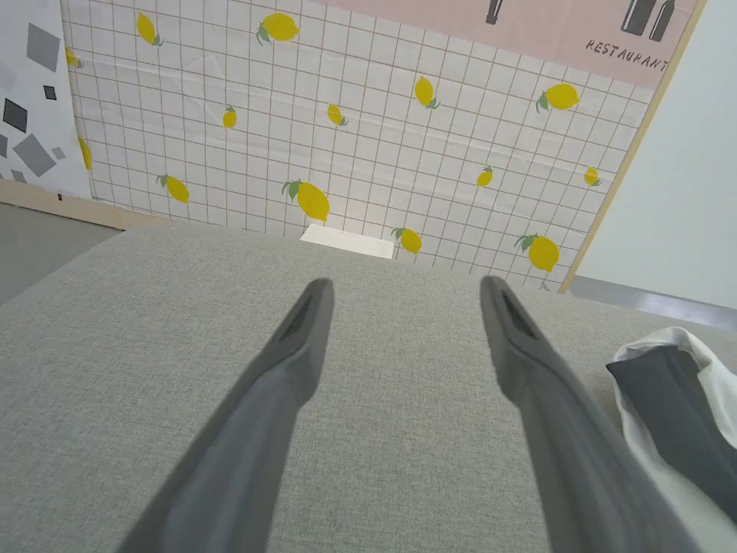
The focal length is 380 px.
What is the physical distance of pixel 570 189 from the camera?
2.772 feet

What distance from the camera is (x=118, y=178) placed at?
0.99m

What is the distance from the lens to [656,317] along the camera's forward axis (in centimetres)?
43.1

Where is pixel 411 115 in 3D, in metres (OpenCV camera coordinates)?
(0.095, -0.355, 0.811)

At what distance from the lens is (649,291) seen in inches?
45.12

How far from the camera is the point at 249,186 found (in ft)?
3.11

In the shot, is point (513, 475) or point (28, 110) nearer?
point (513, 475)

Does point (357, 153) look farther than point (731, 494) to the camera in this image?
Yes

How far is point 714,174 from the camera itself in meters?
0.94

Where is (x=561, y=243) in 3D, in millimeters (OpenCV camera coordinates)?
(484, -83, 914)

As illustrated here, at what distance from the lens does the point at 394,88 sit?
78.7 cm

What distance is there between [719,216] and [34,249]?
1.86 metres

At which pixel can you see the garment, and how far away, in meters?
(716, 414), 0.236 meters

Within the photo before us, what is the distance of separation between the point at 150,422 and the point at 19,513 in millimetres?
66

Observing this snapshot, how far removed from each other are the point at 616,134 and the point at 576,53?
0.20 metres

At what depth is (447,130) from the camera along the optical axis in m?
0.82

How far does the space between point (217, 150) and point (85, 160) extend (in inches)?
14.30

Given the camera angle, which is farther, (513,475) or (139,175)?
(139,175)
